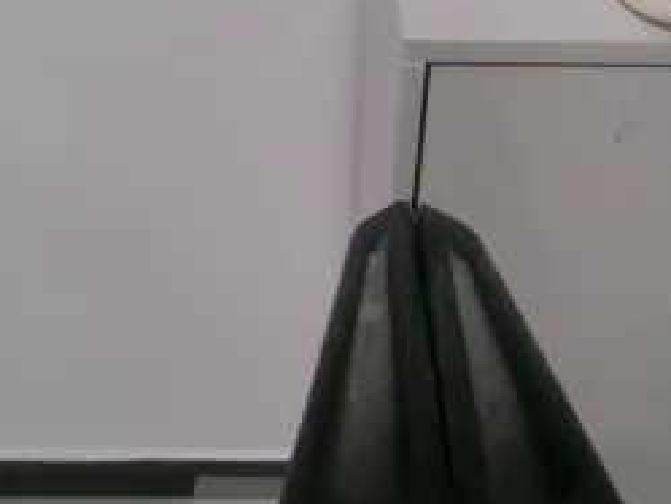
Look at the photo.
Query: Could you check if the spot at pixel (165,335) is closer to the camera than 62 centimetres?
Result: No.
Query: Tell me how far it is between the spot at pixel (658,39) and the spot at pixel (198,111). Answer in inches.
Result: About 15.3 inches, straight-line.
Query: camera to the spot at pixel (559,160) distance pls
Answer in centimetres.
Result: The depth is 34.9 centimetres.
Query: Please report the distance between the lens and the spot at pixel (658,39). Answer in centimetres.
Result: That's 32.3 centimetres.
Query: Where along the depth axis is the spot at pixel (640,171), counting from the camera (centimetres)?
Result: The camera is 35.6 centimetres from the spot at pixel (640,171).
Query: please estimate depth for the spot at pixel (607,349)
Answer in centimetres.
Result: Close to 43.0 centimetres.
